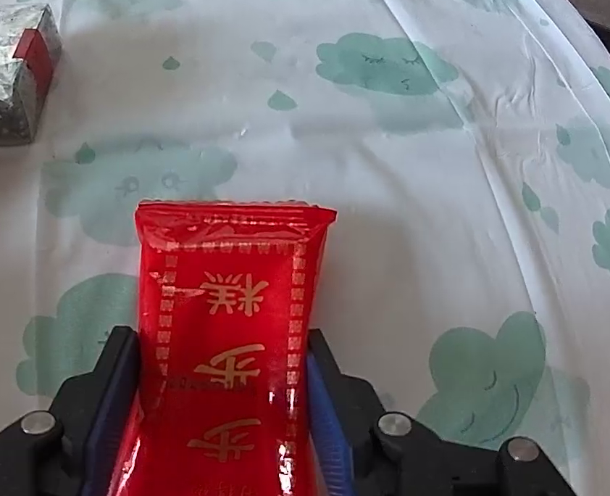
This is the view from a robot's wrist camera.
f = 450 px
<question>Which has more distance from the camera: pixel (435, 143) or pixel (90, 204)? Tell me briefly.</question>
<answer>Of the two, pixel (90, 204) and pixel (435, 143), the farther is pixel (435, 143).</answer>
<question>Depth-wise, which is further back, pixel (494, 369) or pixel (151, 229)? Tell me briefly.</question>
<answer>When pixel (494, 369) and pixel (151, 229) are compared by camera distance, the farther is pixel (494, 369).</answer>
<question>From this vantage point, how far off is pixel (491, 402) (cm)? Tell me briefly.</question>
<answer>The z-distance from the camera to pixel (491, 402) is 14.1 cm.</answer>
<question>Determine the distance from pixel (491, 402) to pixel (494, 369). (in cm) Tell me briefly.</question>
<answer>Pixel (491, 402) and pixel (494, 369) sit about 1.2 cm from each other.</answer>
